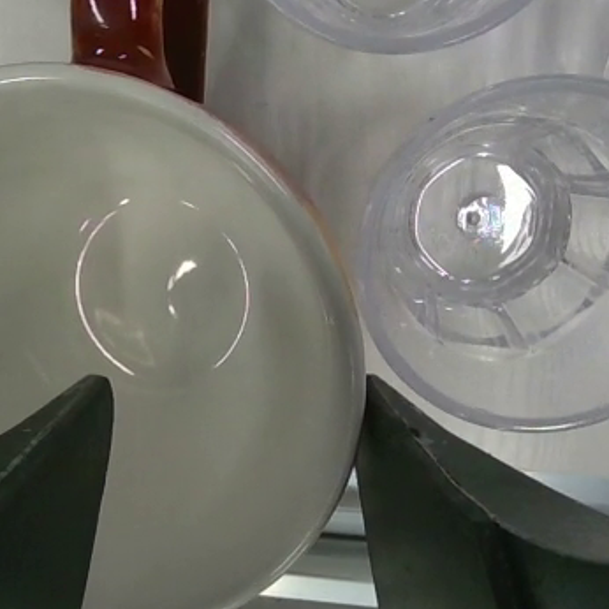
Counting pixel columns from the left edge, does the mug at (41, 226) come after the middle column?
No.
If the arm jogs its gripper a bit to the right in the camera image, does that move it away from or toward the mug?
Away from.
